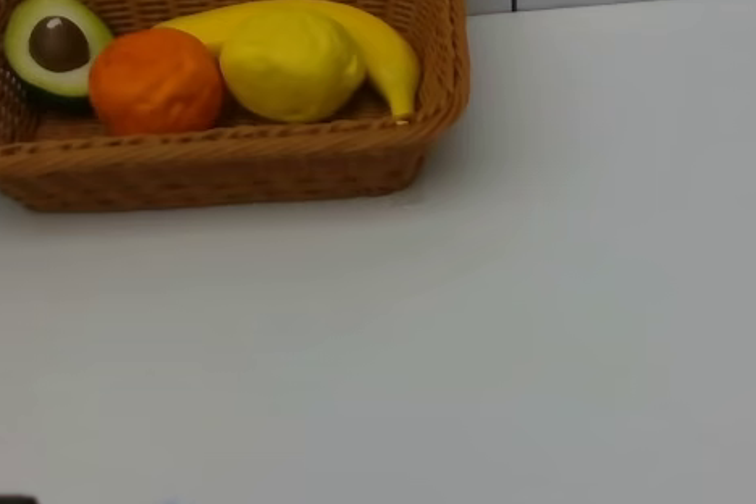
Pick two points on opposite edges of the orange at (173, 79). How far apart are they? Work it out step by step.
True span ~ 7.3 cm
Edges: (89, 83), (221, 78)
Span in the image = sqrt((221 - 89)**2 + (83 - 78)**2) = 132 px
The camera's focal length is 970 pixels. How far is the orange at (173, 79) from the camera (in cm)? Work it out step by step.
Depth = focal length * true span / span in the image = 970 * 7.3 / 132 = 53.6 cm
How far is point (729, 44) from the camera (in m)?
0.626
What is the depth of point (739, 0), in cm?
65.9
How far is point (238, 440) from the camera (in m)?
0.451
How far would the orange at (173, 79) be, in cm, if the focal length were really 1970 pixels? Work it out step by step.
Depth = focal length * true span / span in the image = 1970 * 7.3 / 132 = 108.9 cm
